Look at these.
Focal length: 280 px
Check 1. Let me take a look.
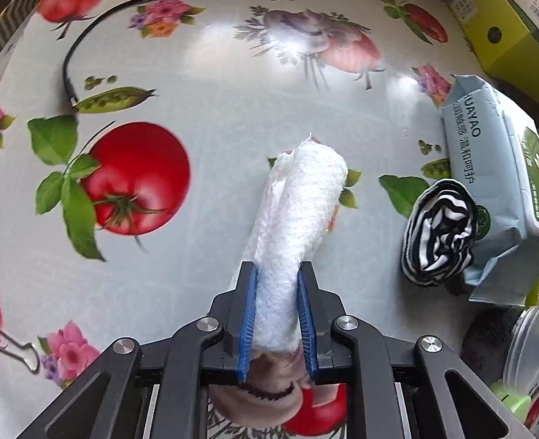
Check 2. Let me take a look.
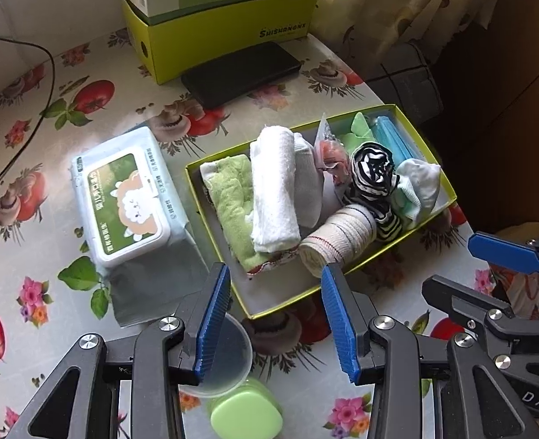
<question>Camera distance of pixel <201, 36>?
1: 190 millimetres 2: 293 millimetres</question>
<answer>2</answer>
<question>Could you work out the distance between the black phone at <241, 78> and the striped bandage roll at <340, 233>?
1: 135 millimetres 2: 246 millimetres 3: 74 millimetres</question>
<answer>2</answer>
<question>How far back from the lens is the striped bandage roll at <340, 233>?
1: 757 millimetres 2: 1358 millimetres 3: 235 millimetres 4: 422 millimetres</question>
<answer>3</answer>
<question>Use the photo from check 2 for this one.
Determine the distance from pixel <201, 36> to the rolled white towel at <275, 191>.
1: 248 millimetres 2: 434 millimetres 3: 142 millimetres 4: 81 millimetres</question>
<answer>1</answer>
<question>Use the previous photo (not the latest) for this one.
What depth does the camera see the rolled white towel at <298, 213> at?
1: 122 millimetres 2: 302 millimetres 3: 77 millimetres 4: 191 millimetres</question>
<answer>1</answer>
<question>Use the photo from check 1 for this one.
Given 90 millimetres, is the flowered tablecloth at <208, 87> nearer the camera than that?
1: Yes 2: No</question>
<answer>2</answer>
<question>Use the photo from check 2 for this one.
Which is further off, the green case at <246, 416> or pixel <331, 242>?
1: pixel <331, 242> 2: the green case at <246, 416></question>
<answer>1</answer>
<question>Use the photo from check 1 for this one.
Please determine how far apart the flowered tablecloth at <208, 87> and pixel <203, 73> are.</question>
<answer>13 millimetres</answer>
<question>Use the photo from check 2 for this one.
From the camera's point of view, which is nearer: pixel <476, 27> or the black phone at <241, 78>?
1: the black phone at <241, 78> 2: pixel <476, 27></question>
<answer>1</answer>
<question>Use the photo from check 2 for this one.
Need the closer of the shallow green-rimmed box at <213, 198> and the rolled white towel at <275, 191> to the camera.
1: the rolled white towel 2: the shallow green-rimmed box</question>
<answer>1</answer>
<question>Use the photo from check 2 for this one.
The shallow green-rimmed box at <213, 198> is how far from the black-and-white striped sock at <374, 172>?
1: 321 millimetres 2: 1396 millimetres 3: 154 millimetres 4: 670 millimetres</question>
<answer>3</answer>
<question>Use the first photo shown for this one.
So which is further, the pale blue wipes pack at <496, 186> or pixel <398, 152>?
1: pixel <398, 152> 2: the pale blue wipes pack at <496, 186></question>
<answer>1</answer>
